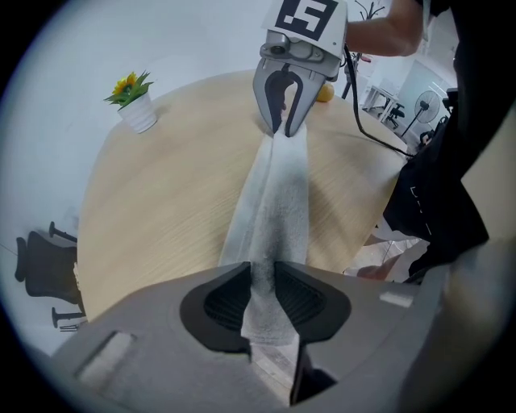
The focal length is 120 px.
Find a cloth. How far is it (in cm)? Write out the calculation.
Location: (268, 231)
Edges: (229, 228), (307, 237)
Size in the image = sqrt((307 - 229)^2 + (237 - 228)^2) = 79 px
True size ≈ 9.0 cm
Depth = focal length * true size / size in the image = 120 * 9.0 / 79 = 13.7 cm
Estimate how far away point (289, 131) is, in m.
0.17
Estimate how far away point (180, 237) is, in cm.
12.8
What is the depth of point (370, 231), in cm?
13.0
